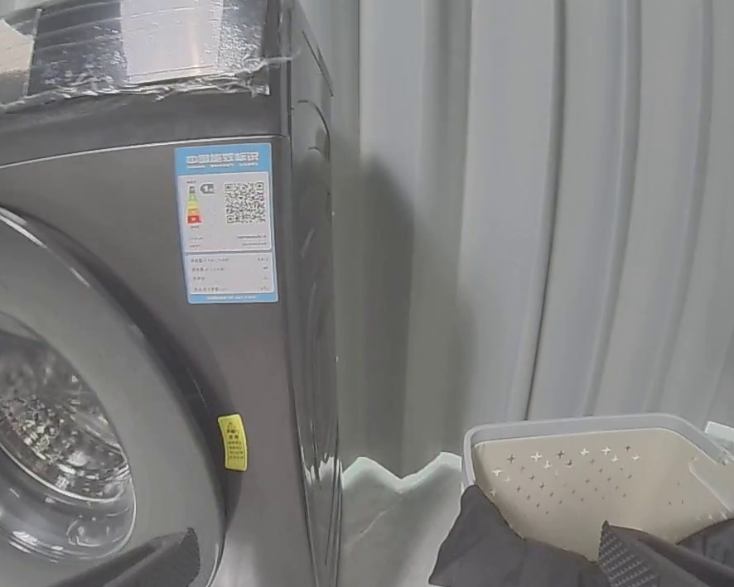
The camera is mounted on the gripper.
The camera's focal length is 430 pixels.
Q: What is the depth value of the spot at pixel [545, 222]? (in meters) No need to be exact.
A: 0.81 meters.
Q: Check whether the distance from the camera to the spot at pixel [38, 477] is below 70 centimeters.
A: Yes.
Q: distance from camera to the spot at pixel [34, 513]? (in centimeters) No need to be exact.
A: 41 centimeters.
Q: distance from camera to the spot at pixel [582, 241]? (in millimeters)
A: 859 millimeters.
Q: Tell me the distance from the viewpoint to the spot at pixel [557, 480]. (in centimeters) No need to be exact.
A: 60 centimeters.
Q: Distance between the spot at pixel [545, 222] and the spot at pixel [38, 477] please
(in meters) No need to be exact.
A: 0.94 meters.
